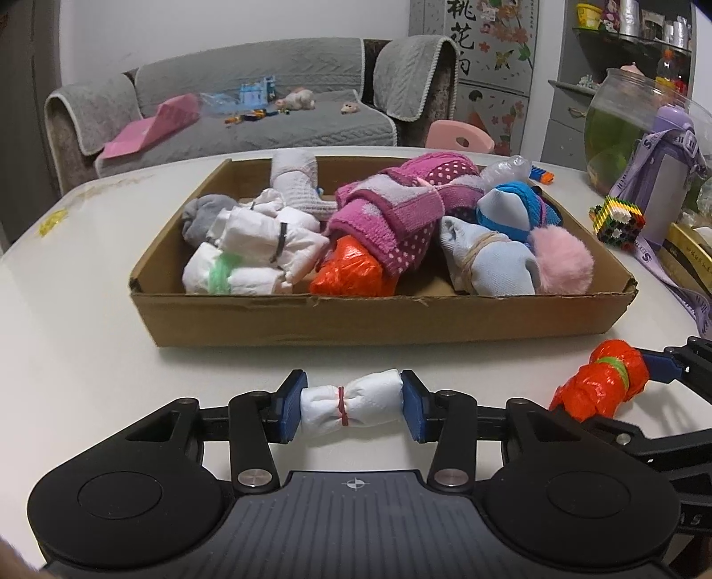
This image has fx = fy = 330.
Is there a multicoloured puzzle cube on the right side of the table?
Yes, there is.

camera to point (590, 223) distance pls
Give it in centimetres. Round it. Return JSON.
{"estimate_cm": 36}

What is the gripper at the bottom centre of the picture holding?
A white bundle with a red tie

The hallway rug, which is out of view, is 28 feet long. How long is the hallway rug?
28 feet

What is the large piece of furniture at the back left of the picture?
It is a sofa with grey covers on it.

If I'm looking through this camera, how far away is the cardboard box @ (378, 319)? Give it in centimetres. Round it. Return JSON.
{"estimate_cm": 16}

